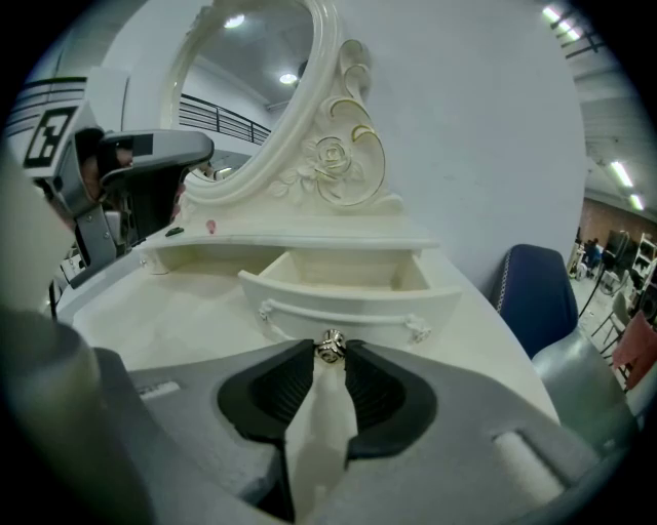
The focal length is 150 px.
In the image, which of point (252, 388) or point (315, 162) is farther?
point (315, 162)

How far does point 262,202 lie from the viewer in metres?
0.288

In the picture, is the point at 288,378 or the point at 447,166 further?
the point at 447,166

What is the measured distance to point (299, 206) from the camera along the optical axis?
0.278 metres

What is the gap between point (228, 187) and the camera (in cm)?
26.9

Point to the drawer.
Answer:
(349, 292)

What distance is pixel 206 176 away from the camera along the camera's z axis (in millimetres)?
305

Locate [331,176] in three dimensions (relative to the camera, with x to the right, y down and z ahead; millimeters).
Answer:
(2, -137, 232)

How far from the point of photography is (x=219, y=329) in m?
0.166

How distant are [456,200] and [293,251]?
30.4cm

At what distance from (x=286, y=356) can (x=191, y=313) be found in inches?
8.79

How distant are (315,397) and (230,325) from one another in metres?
0.139

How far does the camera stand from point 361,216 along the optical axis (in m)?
0.258

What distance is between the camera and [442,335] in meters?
0.139

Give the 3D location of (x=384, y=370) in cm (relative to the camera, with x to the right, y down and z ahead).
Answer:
(2.5, 5.1, 6.2)

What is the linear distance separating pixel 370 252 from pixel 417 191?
173mm

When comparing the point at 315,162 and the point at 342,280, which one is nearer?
the point at 342,280

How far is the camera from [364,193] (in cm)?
24.2
